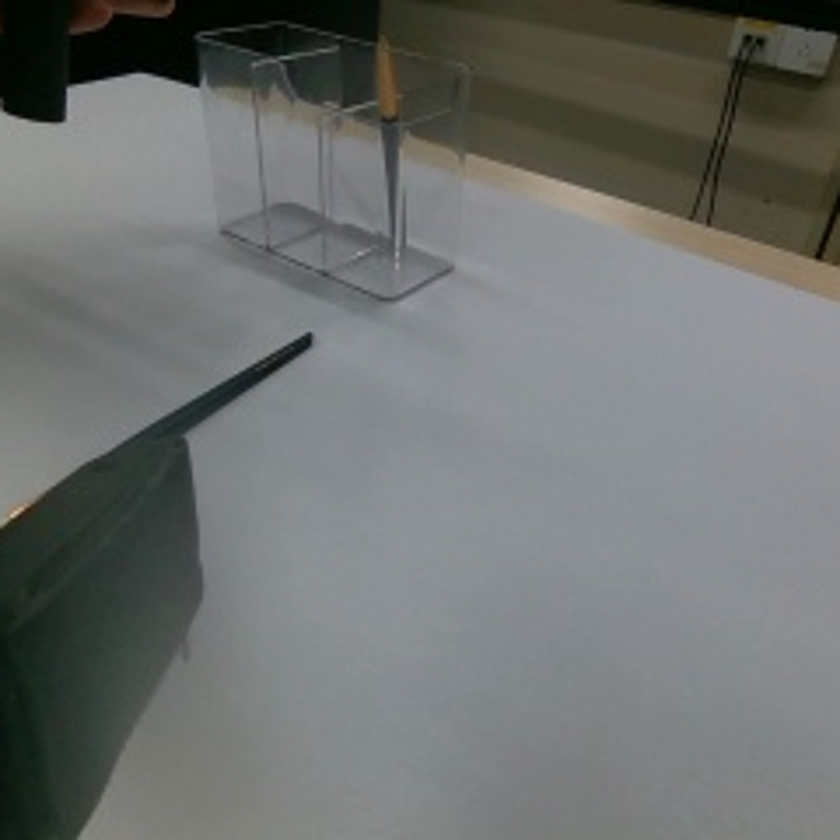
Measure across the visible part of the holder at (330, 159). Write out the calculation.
Physical size ≈ 12.8 cm
Edges: (216, 155), (464, 167)
Size in pixels = √((464 − 216)² + (167 − 155)²) = 248 px
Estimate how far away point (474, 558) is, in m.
0.241
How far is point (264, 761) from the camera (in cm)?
18.3
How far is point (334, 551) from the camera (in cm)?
23.9
